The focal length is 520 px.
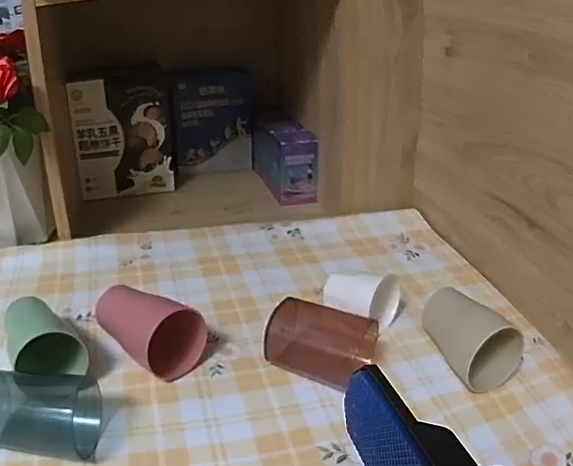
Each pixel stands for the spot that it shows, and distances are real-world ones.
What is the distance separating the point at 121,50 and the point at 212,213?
1.244 ft

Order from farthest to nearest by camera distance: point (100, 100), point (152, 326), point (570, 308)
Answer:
1. point (100, 100)
2. point (570, 308)
3. point (152, 326)

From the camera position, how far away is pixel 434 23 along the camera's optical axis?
0.695m

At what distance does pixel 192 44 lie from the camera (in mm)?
968

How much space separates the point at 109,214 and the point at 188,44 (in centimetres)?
37.9

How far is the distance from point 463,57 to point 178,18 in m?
0.565

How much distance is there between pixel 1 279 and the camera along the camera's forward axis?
0.606 meters

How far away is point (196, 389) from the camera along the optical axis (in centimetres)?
46.2

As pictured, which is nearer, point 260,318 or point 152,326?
point 152,326

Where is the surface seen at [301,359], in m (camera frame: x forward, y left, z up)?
(0.473, -0.016, -0.116)

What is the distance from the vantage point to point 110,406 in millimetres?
431

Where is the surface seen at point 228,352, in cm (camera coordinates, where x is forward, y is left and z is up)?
(51.5, 5.7, -12.1)

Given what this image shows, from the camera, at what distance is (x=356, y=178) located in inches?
31.53

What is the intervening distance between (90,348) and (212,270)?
20.1 cm

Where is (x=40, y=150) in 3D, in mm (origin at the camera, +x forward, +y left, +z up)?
(681, 350, 123)

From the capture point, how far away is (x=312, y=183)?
89.6 cm

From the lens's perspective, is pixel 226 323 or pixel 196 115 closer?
pixel 226 323

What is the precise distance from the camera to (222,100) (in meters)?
0.970

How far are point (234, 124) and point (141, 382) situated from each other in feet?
2.110

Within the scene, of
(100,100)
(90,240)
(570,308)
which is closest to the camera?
(570,308)

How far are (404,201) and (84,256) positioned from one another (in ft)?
1.672

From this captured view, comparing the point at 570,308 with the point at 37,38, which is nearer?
the point at 570,308

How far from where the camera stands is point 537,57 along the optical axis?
1.669 feet
